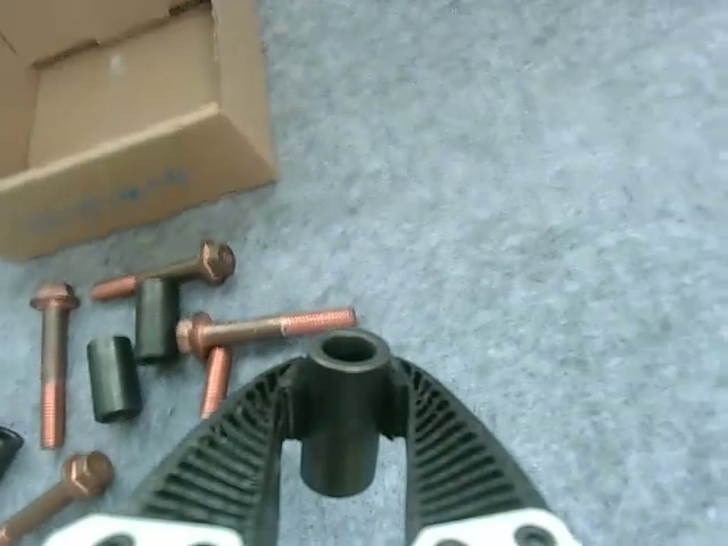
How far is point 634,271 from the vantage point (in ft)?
0.62

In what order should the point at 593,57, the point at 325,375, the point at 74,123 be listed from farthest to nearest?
the point at 74,123, the point at 593,57, the point at 325,375

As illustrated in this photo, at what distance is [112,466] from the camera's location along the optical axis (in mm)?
217

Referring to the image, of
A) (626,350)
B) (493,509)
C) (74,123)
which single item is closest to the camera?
(493,509)

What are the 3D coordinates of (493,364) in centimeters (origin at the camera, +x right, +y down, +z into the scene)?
(4.3, 3.4, 19.1)

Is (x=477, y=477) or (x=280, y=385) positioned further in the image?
(x=280, y=385)

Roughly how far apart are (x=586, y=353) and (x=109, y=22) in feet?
1.03

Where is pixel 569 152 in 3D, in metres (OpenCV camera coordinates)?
(0.079, -0.049, 0.211)

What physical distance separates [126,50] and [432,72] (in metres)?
0.19

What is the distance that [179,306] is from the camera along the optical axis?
23.3cm

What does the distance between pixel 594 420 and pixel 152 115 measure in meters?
0.26

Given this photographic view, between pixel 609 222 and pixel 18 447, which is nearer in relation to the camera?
pixel 609 222

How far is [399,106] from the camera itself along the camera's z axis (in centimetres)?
24.1

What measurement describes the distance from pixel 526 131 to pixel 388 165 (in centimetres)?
6.1

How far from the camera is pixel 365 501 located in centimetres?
18.7

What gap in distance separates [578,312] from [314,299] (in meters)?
0.10

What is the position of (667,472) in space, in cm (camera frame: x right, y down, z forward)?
(9.3, 6.4, 16.6)

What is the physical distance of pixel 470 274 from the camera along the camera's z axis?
20.5 centimetres

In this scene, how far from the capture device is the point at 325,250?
0.23 m

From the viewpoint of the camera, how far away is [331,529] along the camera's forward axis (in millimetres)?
187

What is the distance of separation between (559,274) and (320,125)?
133 millimetres

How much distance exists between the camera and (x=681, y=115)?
8.04 inches

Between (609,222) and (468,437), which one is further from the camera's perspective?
(609,222)
